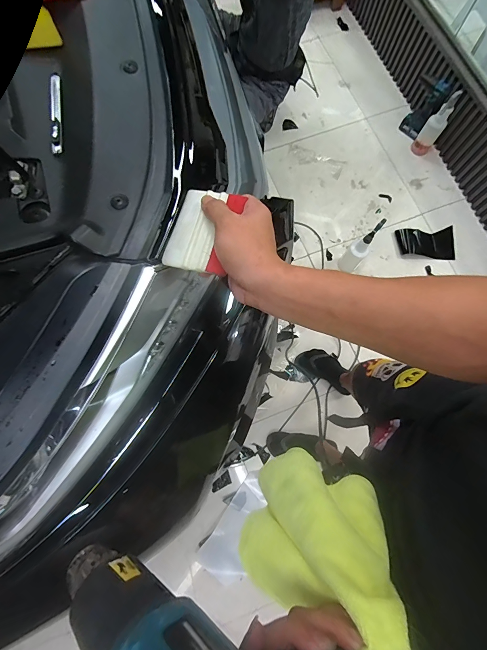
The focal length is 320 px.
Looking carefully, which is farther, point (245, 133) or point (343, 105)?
point (343, 105)

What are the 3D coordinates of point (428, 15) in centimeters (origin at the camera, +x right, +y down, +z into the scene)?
(83.2, -139.1, 142.8)

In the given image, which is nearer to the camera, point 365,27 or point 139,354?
point 139,354

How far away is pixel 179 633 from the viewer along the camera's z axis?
187 mm

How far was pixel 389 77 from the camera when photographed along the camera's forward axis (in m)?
1.74

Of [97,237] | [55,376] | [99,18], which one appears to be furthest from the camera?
[99,18]

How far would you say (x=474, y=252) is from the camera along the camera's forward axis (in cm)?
150.6

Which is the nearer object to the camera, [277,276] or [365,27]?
[277,276]

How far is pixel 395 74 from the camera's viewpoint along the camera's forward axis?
1690 millimetres

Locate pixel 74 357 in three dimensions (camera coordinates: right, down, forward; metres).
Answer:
(-0.158, 0.030, 0.297)

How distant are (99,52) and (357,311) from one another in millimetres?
458

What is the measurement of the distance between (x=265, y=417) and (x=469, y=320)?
1.10 m

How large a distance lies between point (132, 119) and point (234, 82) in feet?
0.94

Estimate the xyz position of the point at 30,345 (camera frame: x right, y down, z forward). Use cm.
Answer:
(-18.7, 1.8, 27.9)

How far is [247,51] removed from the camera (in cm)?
125.6

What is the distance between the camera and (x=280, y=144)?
1624 mm

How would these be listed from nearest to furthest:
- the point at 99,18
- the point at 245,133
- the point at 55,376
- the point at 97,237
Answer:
the point at 55,376, the point at 97,237, the point at 99,18, the point at 245,133

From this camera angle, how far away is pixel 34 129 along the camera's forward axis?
15.21 inches

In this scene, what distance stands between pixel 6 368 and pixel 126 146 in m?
0.27

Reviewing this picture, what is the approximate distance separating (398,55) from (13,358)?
2.18m

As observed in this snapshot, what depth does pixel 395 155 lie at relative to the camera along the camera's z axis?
161.7 centimetres

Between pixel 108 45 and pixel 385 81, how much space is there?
1.91 metres

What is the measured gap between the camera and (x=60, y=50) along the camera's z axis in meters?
0.43
